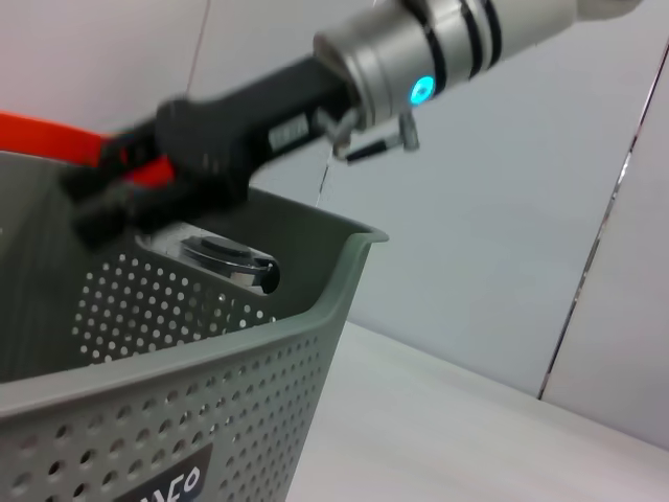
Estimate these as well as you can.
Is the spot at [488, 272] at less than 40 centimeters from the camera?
nope

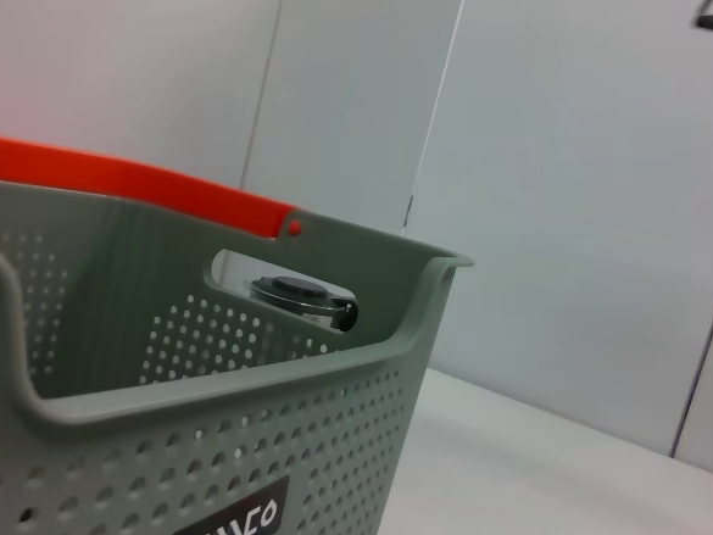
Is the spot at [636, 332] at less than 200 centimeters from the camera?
yep

